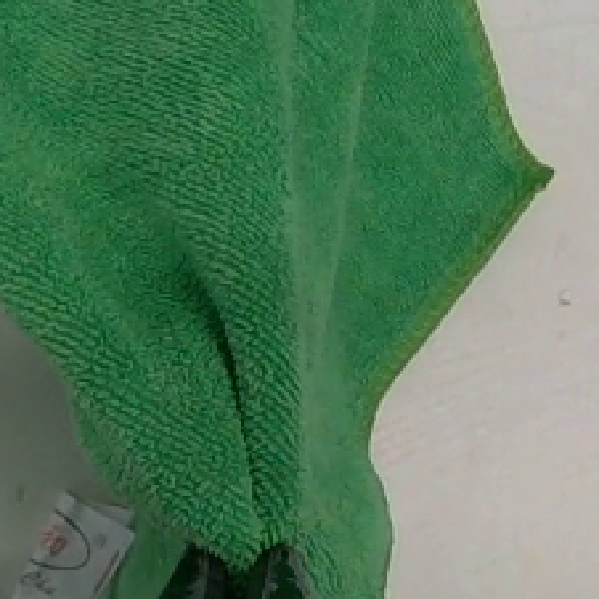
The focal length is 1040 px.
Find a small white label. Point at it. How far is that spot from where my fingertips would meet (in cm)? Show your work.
Where the fingertips would meet: pixel (249, 558), depth ≈ 14.8 cm
Small white label: pixel (70, 557), depth ≈ 21.6 cm
Forward = object depth − fingertip depth = 21.6 − 14.8 = 6.8 cm
Right of the fingertips ≈ -4.1 cm
Down from the fingertips ≈ 1.1 cm
Distance = √(forward² + right² + down²) = √(6.8² + (-4.1)² + 1.1²) = 8.0 cm
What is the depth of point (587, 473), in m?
0.278
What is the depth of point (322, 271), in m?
0.219
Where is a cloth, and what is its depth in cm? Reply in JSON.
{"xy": [160, 91], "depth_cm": 17.9}
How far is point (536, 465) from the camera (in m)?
0.270
